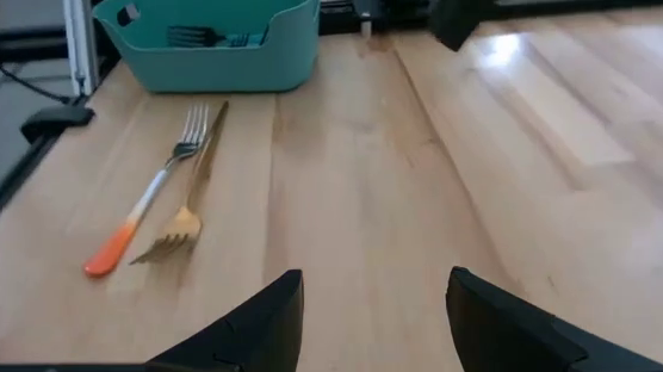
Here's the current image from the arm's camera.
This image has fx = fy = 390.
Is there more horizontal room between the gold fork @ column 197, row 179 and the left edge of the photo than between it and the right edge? No.
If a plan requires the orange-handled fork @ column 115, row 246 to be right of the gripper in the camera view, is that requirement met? No.
